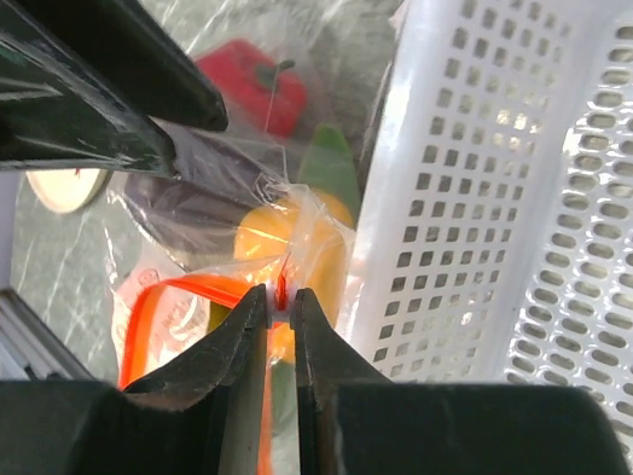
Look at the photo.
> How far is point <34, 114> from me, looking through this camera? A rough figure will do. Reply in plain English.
Relative to the camera, point <34, 114> sits at a depth of 0.14 m.
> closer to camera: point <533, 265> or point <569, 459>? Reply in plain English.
Out of point <533, 265> and point <569, 459>, closest to the camera is point <569, 459>.
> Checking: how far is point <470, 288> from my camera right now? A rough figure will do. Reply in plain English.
The camera sees point <470, 288> at a depth of 0.22 m.
